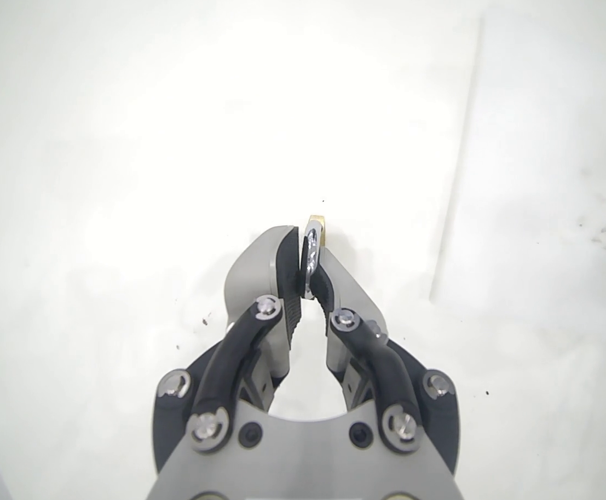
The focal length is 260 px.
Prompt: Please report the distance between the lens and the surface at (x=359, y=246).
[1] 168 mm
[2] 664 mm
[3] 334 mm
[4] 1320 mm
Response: [1] 168 mm

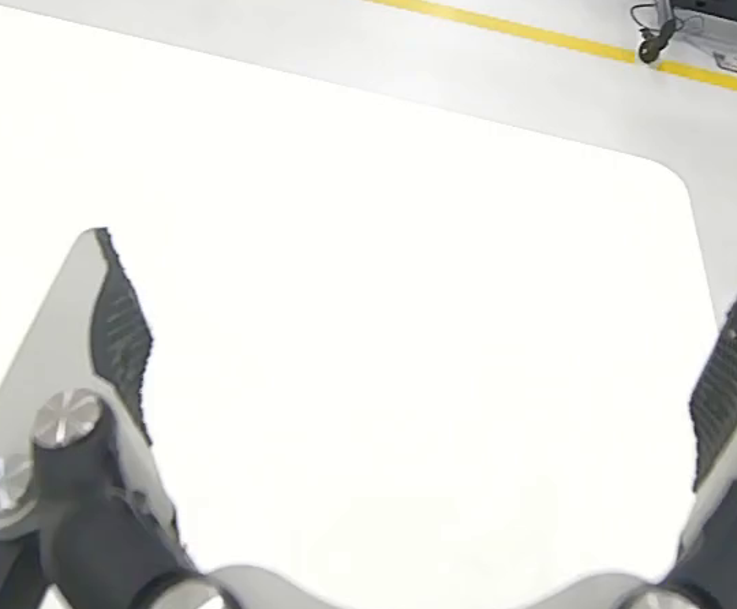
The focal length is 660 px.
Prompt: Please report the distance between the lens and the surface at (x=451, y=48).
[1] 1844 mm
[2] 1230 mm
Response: [1] 1844 mm

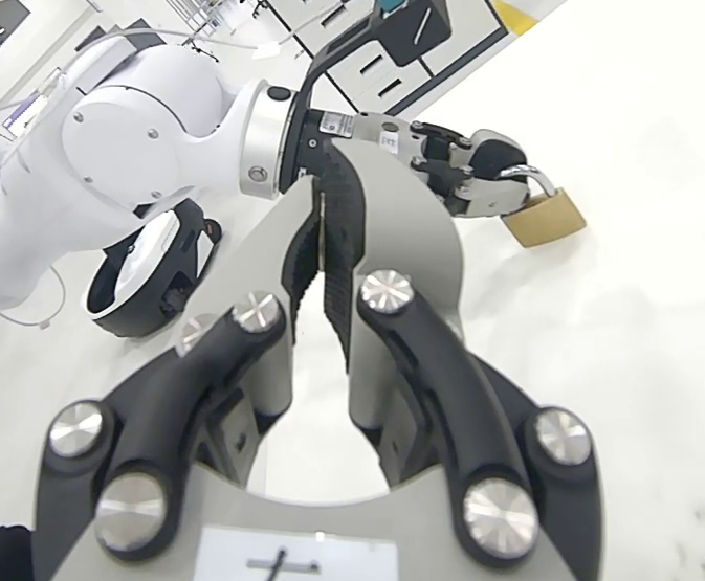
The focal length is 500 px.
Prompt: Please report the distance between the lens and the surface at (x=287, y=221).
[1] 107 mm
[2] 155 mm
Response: [1] 107 mm

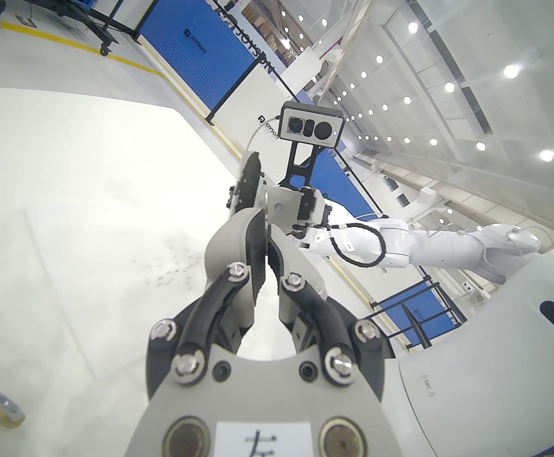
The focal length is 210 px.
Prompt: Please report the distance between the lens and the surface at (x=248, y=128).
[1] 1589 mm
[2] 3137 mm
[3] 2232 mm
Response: [2] 3137 mm

